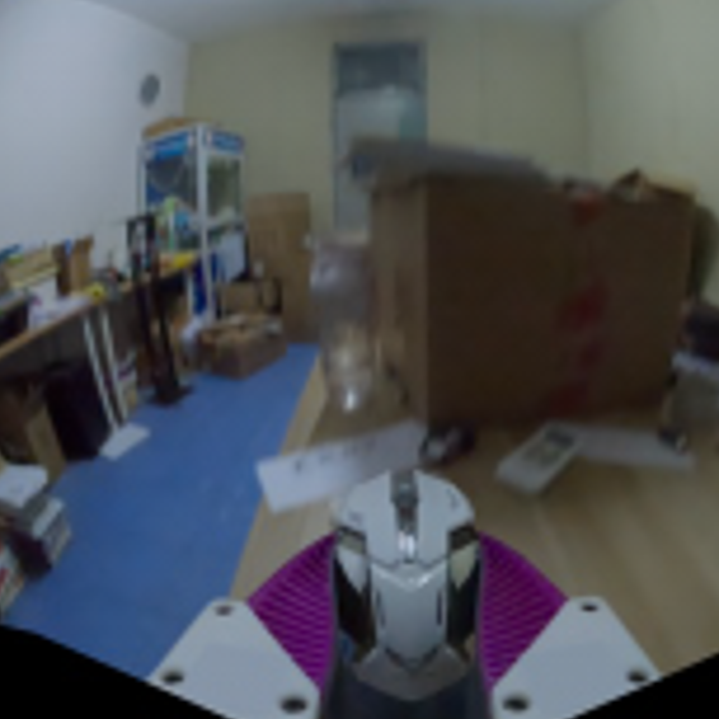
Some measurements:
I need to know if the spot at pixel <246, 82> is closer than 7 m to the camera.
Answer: yes
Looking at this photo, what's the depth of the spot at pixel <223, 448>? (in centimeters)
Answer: 186 cm
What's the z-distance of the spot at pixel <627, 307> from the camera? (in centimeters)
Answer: 47 cm
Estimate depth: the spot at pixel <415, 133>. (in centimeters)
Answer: 333 cm
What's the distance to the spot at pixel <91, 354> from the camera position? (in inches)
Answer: 74 in
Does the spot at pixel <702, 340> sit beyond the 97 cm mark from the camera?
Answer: yes
